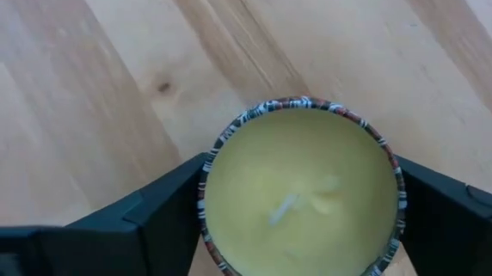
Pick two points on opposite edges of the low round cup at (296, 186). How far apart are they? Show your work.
True size ≈ 6.0 cm
Opposite edges: (199, 186), (403, 186)
Size in pixels = 403 − 199 = 204 px
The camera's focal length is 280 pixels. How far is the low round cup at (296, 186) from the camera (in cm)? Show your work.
Distance = focal length × true size ÷ size in pixels = 280 × 6.0 ÷ 204 = 8.2 cm
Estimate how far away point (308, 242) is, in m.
0.084
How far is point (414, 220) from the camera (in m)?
0.083
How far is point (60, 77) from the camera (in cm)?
11.9
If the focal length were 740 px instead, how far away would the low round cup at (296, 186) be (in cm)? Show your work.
Distance = focal length × true size ÷ size in pixels = 740 × 6.0 ÷ 204 = 21.8 cm
